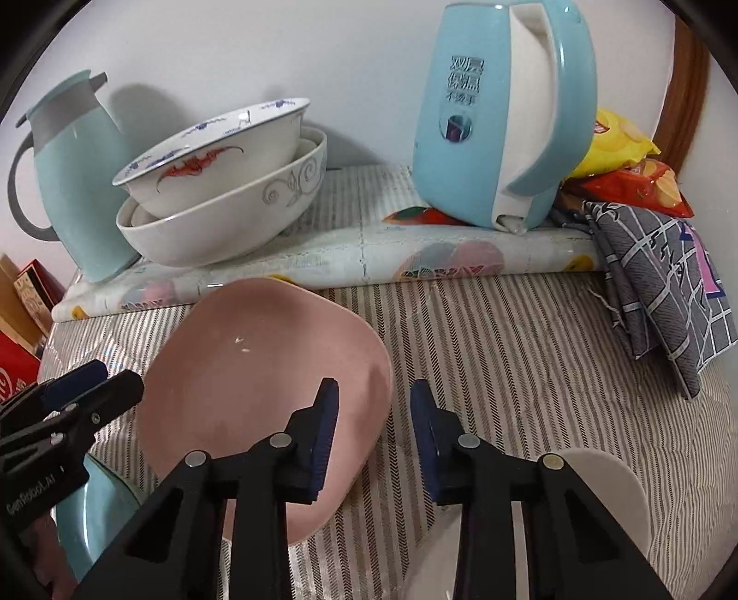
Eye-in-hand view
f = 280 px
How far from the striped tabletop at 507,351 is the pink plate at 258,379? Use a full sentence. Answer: Measured point to point, the pink plate at 258,379 and the striped tabletop at 507,351 are 16.2 centimeters apart.
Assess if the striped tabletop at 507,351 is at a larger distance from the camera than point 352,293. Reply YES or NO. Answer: NO
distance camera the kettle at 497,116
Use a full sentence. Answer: The kettle at 497,116 has a depth from the camera of 14.8 centimeters.
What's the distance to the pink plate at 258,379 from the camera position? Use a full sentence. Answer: The estimated depth of the pink plate at 258,379 from the camera is 16.2 centimeters.
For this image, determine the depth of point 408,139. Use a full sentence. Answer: Point 408,139 lies at roughly 29.0 centimeters from the camera.
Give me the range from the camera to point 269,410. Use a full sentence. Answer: Along the camera's viewing axis, point 269,410 is 15.2 centimeters out.
